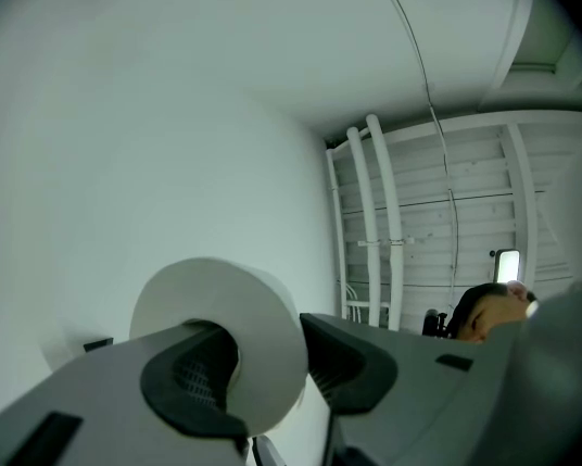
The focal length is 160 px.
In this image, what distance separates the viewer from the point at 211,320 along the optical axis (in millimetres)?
66

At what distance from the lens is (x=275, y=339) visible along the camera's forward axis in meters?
0.066

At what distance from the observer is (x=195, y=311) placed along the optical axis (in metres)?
0.066

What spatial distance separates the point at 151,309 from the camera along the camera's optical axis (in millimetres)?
63

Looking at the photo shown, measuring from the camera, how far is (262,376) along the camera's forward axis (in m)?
0.062

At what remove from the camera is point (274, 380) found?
0.062 meters

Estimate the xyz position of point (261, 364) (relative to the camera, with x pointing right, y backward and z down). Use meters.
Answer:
(-0.013, -0.063, 0.062)

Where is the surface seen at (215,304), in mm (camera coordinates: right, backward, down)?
(-35, -67, 34)

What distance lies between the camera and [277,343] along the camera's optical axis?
2.58 inches

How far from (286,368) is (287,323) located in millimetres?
24

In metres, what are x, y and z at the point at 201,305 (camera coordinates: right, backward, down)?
(-0.042, -0.066, 0.035)

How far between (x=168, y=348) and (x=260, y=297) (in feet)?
0.142

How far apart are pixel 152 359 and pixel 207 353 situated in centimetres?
2.6

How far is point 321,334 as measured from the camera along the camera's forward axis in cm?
7.0

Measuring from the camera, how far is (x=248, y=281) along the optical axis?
0.070m
